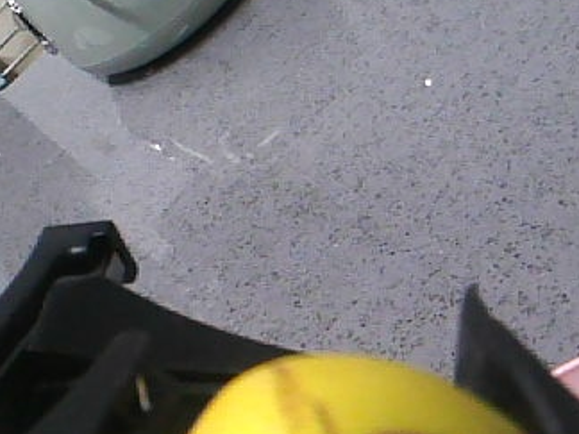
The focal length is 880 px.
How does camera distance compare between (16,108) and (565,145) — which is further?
(16,108)

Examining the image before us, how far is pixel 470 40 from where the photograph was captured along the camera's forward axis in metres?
0.544

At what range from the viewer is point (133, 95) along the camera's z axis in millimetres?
800

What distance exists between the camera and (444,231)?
0.457 metres

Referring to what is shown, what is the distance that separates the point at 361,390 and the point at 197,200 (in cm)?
54.8

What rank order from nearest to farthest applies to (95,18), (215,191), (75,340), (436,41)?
(75,340) → (436,41) → (215,191) → (95,18)

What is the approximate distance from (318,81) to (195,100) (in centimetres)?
13.7

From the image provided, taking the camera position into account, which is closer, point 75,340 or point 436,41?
point 75,340

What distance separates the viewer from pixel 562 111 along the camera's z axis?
0.459 meters

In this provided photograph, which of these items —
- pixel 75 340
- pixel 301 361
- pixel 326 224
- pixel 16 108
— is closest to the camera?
pixel 301 361

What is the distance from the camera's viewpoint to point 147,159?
2.319ft

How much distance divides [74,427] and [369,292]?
385mm

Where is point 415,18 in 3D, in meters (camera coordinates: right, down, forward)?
(0.087, -0.136, 0.596)

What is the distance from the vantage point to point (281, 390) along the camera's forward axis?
0.265 feet

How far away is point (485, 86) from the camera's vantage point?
508mm

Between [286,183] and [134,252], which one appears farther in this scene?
[134,252]

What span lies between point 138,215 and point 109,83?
0.792 feet

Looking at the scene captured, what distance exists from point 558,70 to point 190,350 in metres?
0.354

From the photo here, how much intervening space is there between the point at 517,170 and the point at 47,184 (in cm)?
47.7

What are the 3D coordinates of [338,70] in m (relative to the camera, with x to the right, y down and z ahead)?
(0.035, -0.104, 0.617)

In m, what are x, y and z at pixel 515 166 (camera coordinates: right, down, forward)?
(0.117, -0.026, 0.453)

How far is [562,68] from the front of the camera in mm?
477

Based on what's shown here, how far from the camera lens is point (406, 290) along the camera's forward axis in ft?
1.471
